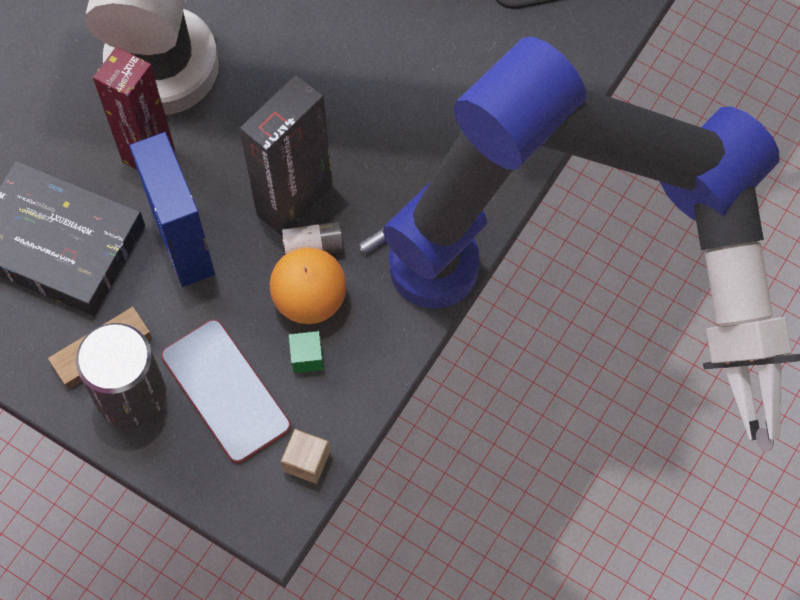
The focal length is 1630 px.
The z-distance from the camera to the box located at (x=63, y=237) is 1.73 m.
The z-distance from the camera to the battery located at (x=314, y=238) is 1.73 m.
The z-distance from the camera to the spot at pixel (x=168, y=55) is 1.76 m.
